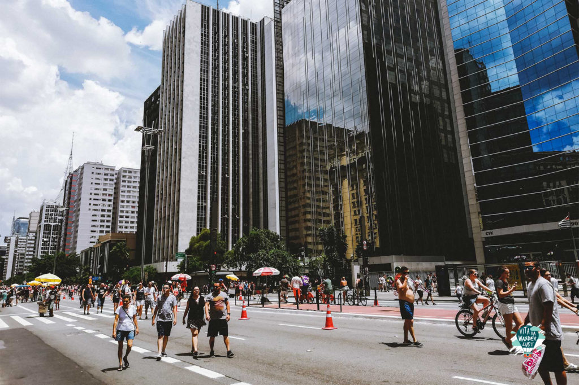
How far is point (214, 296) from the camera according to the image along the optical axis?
30.3 feet

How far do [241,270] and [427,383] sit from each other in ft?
187

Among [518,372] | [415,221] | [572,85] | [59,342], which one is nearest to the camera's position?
[518,372]

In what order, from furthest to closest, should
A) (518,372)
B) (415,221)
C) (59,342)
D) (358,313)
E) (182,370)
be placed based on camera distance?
(415,221)
(358,313)
(59,342)
(182,370)
(518,372)

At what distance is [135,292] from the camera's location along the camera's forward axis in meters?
21.7

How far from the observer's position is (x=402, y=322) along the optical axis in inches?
573

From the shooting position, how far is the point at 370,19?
245ft

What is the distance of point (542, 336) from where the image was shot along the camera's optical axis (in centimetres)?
414

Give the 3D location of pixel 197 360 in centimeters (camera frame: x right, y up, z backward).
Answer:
(-215, -393, -873)

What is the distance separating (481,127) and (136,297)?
64984 millimetres

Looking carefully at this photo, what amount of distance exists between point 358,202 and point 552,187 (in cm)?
3047

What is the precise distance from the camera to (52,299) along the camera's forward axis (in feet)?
79.7

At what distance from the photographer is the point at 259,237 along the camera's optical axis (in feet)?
199

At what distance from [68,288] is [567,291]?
85.5 metres

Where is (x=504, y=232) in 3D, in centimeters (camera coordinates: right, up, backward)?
(3599, -667, -6244)

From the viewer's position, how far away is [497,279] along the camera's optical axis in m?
9.26

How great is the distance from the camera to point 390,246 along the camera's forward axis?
63656mm

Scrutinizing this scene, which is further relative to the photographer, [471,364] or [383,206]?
[383,206]

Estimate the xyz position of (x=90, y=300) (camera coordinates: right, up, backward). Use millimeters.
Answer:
(-13926, -7587, -26156)

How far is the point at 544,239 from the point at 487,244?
8.44 metres

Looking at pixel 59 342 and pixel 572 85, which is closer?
pixel 59 342

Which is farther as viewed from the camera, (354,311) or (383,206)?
(383,206)

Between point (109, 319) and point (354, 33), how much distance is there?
70.4 metres
